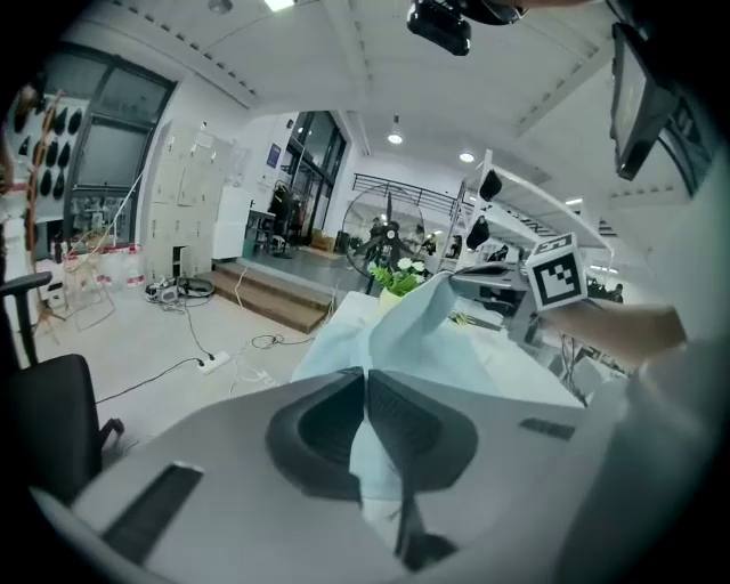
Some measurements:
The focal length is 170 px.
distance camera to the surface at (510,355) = 44 centimetres
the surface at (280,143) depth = 262 centimetres
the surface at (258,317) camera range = 152 centimetres
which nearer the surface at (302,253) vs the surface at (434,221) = the surface at (302,253)
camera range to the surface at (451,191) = 601 centimetres
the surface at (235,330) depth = 124 centimetres
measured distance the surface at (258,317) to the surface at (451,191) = 764 centimetres
